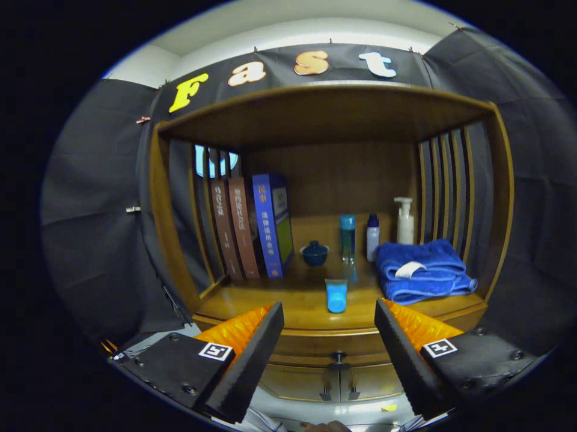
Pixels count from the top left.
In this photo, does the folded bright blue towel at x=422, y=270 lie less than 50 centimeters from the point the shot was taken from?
Yep

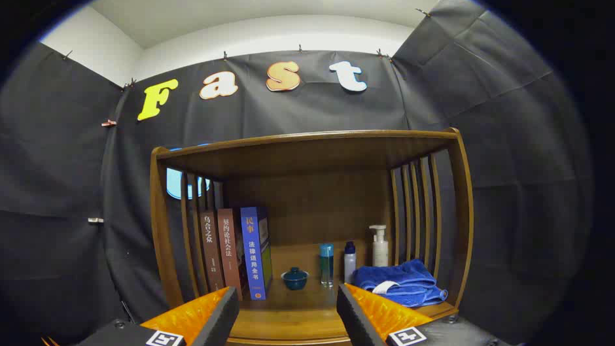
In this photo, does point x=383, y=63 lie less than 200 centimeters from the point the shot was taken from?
Yep

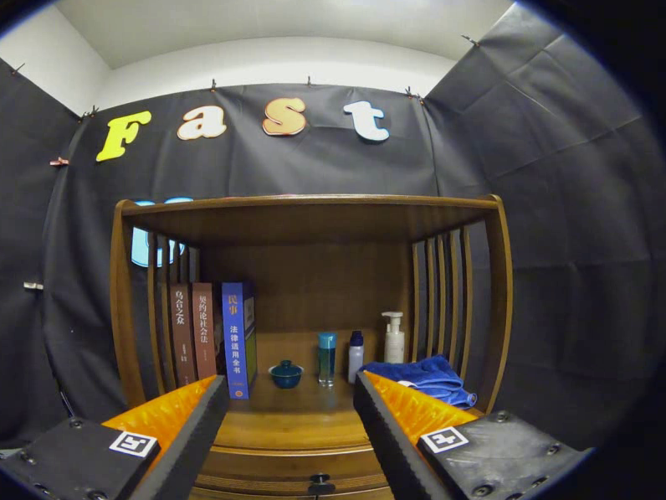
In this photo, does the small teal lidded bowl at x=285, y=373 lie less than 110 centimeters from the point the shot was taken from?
Yep

